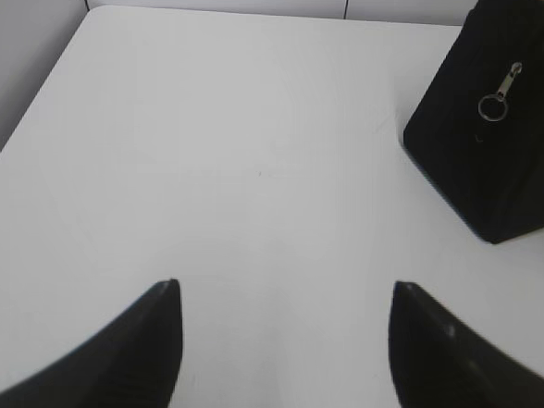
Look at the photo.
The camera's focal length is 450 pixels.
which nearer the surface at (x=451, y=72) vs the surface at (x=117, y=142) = surface at (x=451, y=72)
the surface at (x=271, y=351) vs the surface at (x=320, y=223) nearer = surface at (x=271, y=351)
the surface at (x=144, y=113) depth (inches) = 21
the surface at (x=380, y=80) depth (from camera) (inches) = 23
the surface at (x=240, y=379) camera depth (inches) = 14
